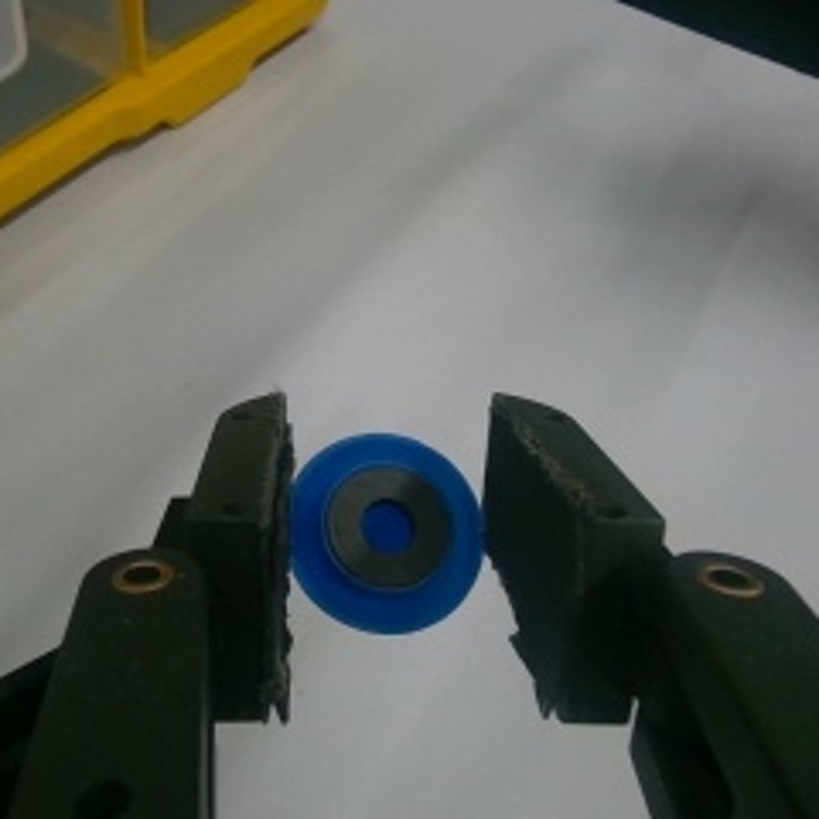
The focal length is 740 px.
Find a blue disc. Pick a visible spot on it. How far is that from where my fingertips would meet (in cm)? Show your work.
Where the fingertips would meet: at (387, 458), depth ≈ 11.4 cm
Blue disc: at (387, 510), depth ≈ 9.2 cm
Ahead = object depth − fingertip depth = 9.2 − 11.4 = -2.2 cm
Right of the fingertips ≈ -0.2 cm
Down from the fingertips ≈ 0.5 cm
Distance = √(ahead² + right² + down²) = √((-2.2)² + (-0.2)² + 0.5²) = 2.3 cm
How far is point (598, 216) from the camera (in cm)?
32.9
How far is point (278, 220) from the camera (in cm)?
30.2
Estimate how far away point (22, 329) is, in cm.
25.2
